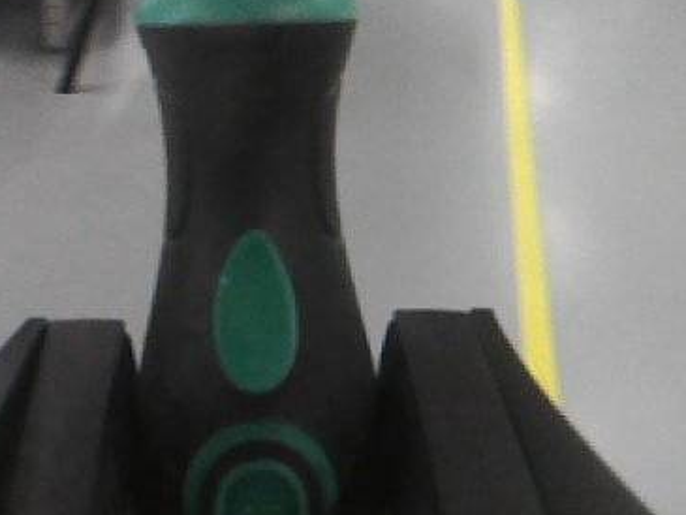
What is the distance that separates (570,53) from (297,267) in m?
2.92

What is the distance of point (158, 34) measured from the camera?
10.1cm

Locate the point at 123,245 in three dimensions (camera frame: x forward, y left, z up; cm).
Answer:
(185.3, 44.1, 2.2)

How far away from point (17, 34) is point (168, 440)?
2.69 meters

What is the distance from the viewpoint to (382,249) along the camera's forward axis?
1.96m

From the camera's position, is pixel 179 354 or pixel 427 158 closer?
pixel 179 354

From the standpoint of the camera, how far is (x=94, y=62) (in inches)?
96.96

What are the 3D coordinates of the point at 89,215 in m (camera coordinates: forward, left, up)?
(1.919, 0.531, 0.086)

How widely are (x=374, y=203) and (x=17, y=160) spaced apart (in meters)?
0.81

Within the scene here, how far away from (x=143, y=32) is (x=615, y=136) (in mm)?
2499

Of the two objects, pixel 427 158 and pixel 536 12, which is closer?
pixel 427 158

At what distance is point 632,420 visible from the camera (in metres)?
1.67

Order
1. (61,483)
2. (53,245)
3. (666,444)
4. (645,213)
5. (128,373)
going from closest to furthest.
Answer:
(61,483)
(128,373)
(666,444)
(53,245)
(645,213)

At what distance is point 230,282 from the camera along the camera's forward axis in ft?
0.34

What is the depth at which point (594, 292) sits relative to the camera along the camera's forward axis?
1.94m

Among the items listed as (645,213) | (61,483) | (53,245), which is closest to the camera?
(61,483)

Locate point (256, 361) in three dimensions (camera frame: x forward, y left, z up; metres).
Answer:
(0.102, 0.009, -0.011)

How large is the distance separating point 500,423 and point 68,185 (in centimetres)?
200.9

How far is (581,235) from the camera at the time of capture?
6.857ft

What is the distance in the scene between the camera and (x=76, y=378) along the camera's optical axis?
0.324 ft

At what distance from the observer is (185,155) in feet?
0.35

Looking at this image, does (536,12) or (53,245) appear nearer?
(53,245)

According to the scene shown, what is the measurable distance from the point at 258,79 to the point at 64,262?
1.77 m
